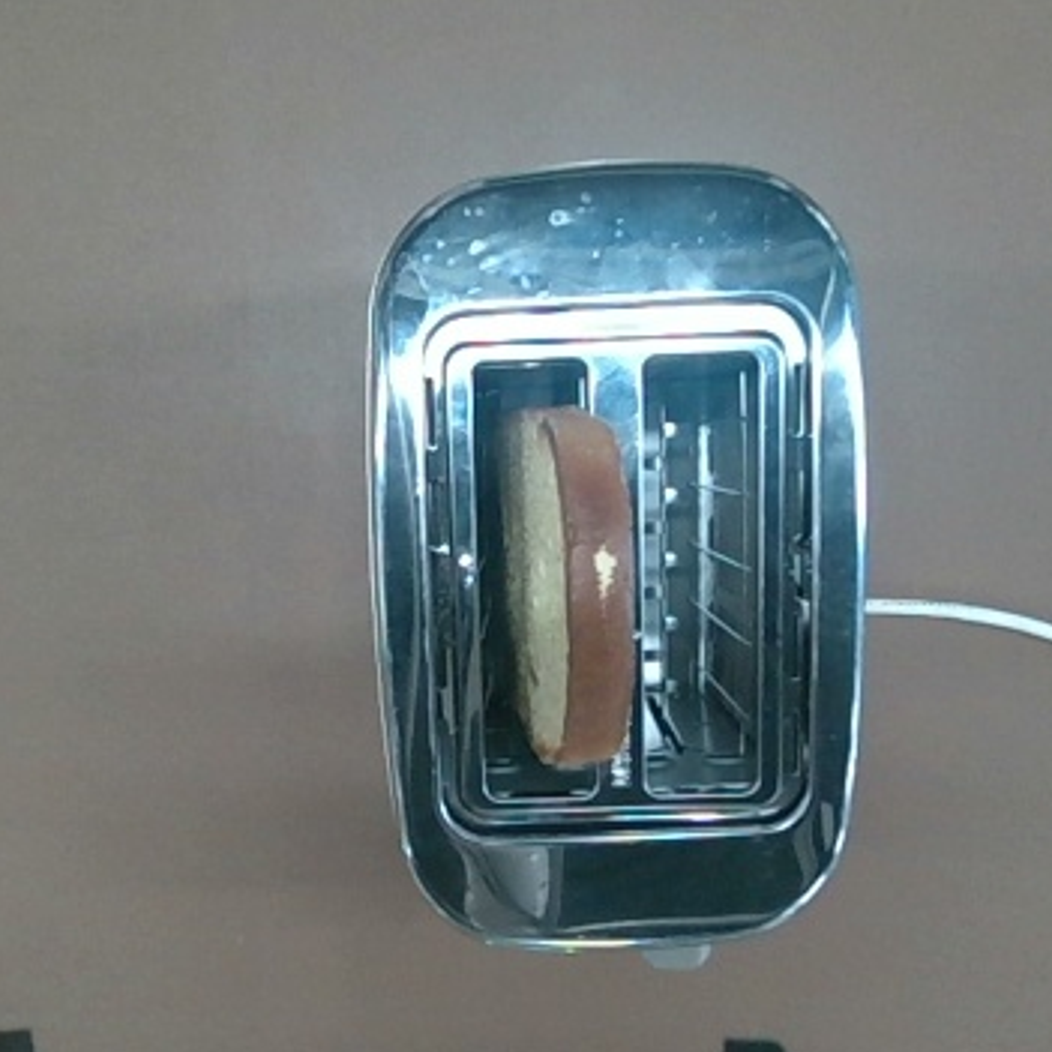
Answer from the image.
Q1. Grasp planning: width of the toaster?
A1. ~154 mm

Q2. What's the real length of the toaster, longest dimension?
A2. ~245 mm

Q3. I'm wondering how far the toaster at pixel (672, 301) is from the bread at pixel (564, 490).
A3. ~78 mm

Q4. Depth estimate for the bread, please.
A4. ~313 mm

